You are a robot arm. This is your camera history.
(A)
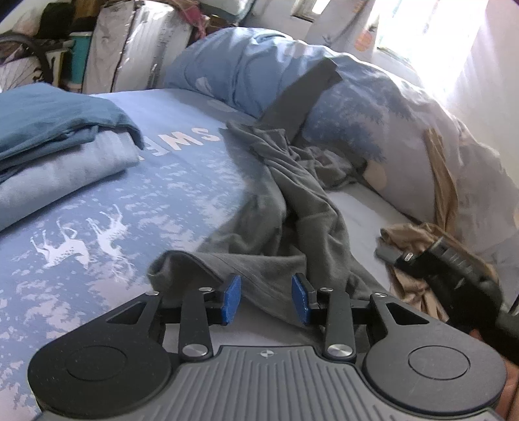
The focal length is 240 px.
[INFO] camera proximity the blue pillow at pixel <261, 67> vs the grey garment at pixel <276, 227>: The grey garment
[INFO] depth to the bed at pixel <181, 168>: 0.315 m
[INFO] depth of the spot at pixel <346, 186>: 0.490 m
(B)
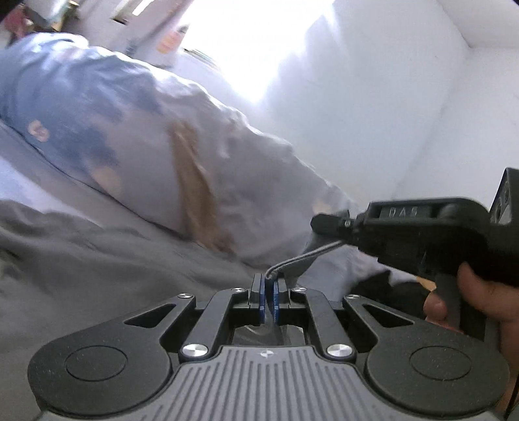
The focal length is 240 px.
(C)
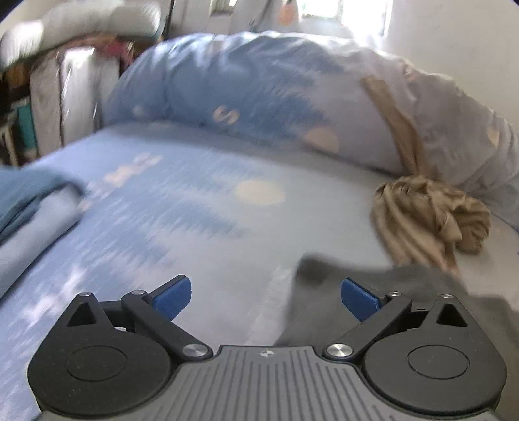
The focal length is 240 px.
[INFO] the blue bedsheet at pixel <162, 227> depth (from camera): 0.274 m
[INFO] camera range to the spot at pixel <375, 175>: 0.483 m
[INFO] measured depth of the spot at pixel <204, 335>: 0.171 m
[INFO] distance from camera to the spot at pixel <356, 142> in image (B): 1.270 m
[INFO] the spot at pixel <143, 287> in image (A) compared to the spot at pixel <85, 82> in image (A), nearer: The spot at pixel <143, 287> in image (A)
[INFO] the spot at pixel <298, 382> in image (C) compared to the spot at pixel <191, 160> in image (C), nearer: The spot at pixel <298, 382> in image (C)
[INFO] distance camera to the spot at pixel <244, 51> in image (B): 1.064 m
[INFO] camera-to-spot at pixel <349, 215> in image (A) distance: 0.390 m
